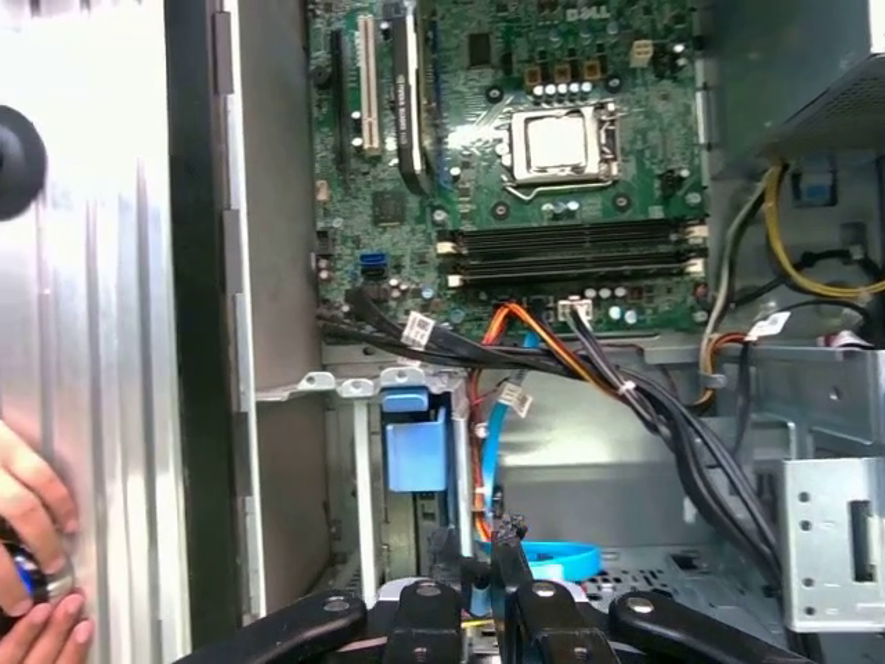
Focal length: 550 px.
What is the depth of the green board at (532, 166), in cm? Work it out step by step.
Actual size: about 24.3 cm
Endpoints: (316, 172), (700, 162)
Apparent size = sqrt((700 - 316)^2 + (172 - 162)^2) = 384 px
Depth = focal length * actual size / apparent size = 550 * 24.3 / 384 = 34.8 cm
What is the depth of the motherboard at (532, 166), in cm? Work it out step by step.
Actual size: about 24.3 cm
Endpoints: (316, 169), (700, 164)
Apparent size = sqrt((700 - 316)^2 + (169 - 164)^2) = 384 px
Depth = focal length * actual size / apparent size = 550 * 24.3 / 384 = 34.8 cm
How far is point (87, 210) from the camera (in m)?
0.39
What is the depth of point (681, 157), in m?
0.34
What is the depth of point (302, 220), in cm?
33.3
